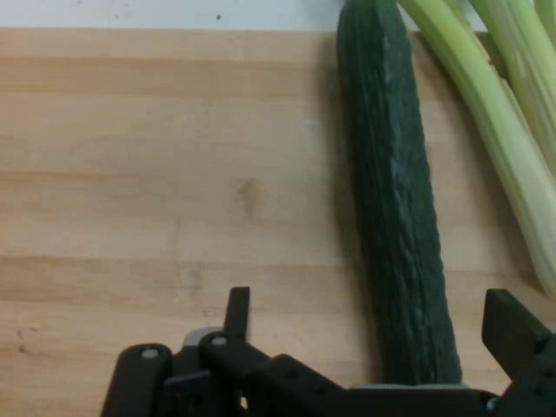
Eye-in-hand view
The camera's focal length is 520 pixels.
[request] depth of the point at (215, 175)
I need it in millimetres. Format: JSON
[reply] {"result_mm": 290}
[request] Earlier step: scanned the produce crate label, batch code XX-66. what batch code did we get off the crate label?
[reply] The crate label's batch code was XX-66.
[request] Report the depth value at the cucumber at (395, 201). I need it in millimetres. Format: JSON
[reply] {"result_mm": 247}
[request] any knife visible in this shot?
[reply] No, there's no knife in view.
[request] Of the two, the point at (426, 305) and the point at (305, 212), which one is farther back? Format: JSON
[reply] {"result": "point at (305, 212)"}
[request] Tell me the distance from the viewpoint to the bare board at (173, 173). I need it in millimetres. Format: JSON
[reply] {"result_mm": 292}
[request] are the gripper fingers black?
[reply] Yes, the gripper fingers are black.
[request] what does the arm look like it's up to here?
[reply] It looks like the gripper is lining up to pick up the cucumber.
